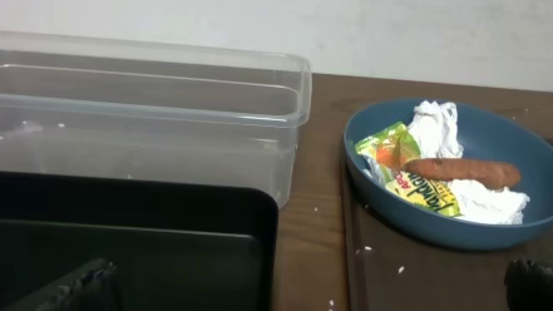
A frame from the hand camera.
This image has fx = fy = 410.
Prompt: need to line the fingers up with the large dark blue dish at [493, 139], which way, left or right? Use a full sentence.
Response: For alignment with the large dark blue dish at [493, 139], the direction of travel is right.

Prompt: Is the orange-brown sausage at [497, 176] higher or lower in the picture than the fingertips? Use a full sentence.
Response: The orange-brown sausage at [497, 176] is higher in the picture.

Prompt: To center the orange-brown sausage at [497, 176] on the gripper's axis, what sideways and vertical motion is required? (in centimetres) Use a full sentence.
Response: The in-plane displacement from the gripper axis to the orange-brown sausage at [497, 176] amounts to 17.0 centimetres right and 12.6 centimetres down.

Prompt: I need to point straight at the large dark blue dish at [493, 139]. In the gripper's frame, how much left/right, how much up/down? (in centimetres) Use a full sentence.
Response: To line the gripper up with the large dark blue dish at [493, 139] in its own frame, it should move 18.9 centimetres right and 11.9 centimetres down.

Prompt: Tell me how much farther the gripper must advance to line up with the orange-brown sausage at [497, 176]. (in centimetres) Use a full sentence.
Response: Depth-wise, along the approach, the orange-brown sausage at [497, 176] lies in front of the fingers by 24.8 centimetres.

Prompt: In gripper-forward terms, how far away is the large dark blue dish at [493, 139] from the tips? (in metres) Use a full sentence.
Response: Measured along the approach axis, the fingertips are short of the large dark blue dish at [493, 139] by 0.308 metres.

